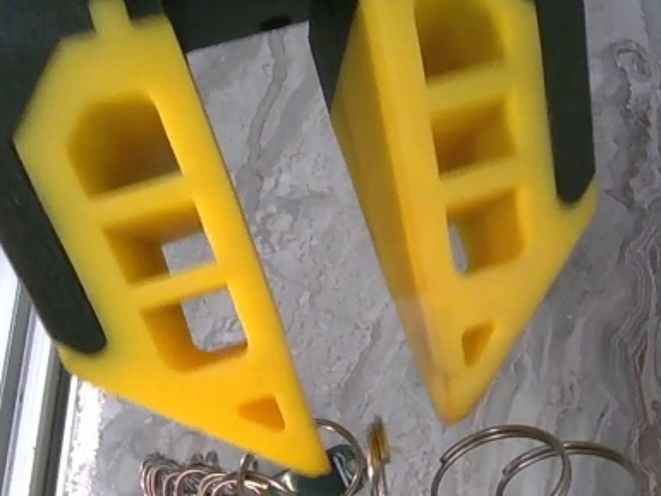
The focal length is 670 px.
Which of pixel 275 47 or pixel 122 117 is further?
pixel 275 47

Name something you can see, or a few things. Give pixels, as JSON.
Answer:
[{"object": "silver split rings", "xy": [241, 493]}]

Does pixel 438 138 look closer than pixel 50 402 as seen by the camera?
Yes

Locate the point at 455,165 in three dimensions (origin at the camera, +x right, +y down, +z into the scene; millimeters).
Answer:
(18, -12, 97)

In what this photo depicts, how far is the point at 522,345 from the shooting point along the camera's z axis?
30.9 cm

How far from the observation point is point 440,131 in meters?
0.087

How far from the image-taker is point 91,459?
0.935 ft

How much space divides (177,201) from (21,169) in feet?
0.055

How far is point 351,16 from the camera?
0.287ft

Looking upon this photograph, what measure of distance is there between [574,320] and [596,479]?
75 millimetres

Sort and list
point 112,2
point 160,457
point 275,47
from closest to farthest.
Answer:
point 112,2 → point 160,457 → point 275,47

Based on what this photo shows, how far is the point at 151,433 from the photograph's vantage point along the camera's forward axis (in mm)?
289

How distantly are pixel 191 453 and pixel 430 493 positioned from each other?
0.343 feet

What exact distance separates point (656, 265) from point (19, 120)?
12.64 inches

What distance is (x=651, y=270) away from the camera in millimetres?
326

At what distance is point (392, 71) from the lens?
0.080 m

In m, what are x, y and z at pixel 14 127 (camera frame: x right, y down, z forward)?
(-0.034, -0.013, 0.075)

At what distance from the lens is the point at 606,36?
1.238 feet
